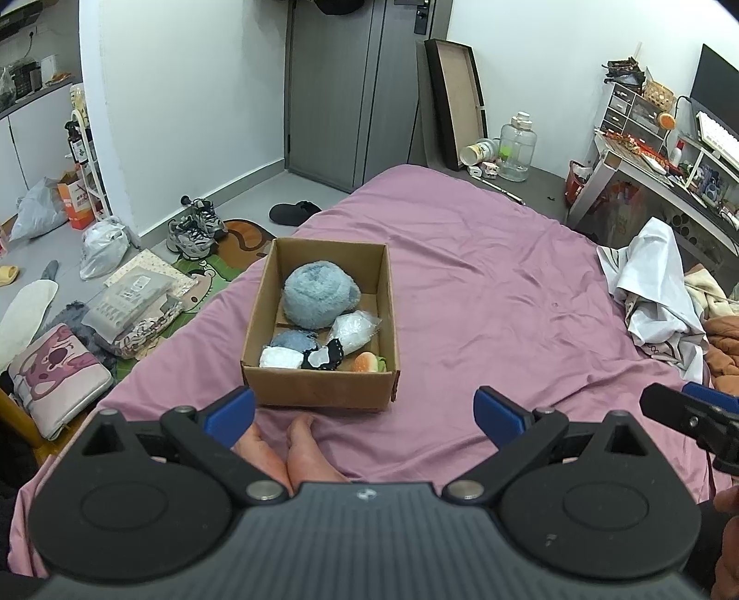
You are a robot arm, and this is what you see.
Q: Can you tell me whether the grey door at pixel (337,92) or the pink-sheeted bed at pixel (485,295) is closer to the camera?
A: It looks like the pink-sheeted bed is nearer.
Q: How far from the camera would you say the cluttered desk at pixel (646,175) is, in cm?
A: Roughly 55.3 cm.
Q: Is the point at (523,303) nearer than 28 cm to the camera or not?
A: no
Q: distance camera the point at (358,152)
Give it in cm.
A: Its depth is about 148.1 cm.
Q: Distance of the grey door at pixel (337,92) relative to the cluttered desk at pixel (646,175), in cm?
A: I get 128.7 cm.
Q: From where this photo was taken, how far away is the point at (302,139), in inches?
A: About 62.8 in.
